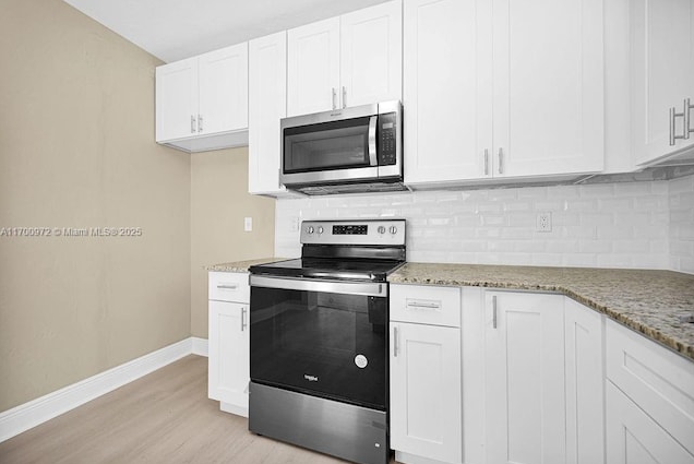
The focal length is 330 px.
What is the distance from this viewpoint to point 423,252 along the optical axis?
212cm

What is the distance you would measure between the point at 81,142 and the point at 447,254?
8.18ft

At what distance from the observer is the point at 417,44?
180cm

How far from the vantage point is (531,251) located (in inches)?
74.7

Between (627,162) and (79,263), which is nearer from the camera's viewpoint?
(627,162)

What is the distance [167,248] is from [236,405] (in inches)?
58.9

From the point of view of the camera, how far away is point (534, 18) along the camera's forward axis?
5.23 feet

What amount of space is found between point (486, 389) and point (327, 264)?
3.40 ft

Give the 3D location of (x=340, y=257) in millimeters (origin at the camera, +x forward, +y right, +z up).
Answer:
(2242, -41, -173)

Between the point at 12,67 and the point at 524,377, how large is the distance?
9.93 feet

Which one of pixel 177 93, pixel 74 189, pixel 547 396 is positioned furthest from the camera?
pixel 177 93

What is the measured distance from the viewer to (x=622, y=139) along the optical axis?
149 centimetres

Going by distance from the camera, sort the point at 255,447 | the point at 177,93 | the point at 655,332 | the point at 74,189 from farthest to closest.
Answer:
1. the point at 177,93
2. the point at 74,189
3. the point at 255,447
4. the point at 655,332

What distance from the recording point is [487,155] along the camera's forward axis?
1.68 metres

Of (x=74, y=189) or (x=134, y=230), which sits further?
(x=134, y=230)

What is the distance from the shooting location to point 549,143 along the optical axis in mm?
1583

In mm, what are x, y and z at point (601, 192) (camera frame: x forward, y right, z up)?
(1782, 1391, 214)

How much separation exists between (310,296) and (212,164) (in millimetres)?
1870

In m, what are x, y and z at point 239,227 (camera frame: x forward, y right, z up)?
(2.82, -0.93, 0.04)

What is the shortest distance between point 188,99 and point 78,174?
0.89m

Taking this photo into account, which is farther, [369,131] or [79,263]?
[79,263]

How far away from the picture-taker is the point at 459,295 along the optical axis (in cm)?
146

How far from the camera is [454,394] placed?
145cm
